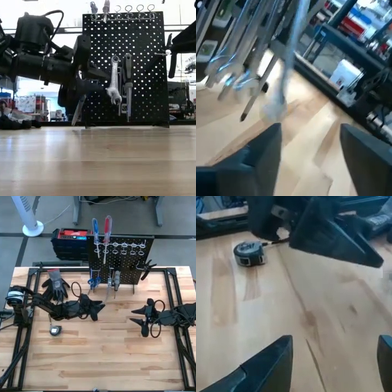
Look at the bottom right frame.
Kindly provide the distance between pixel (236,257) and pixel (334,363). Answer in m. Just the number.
0.309

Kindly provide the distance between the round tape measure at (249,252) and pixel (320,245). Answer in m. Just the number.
0.263

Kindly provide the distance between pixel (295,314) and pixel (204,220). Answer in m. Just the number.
0.388

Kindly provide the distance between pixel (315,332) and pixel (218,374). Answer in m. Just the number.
0.137

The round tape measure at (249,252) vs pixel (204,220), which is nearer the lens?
round tape measure at (249,252)

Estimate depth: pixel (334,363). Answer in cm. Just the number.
30.6

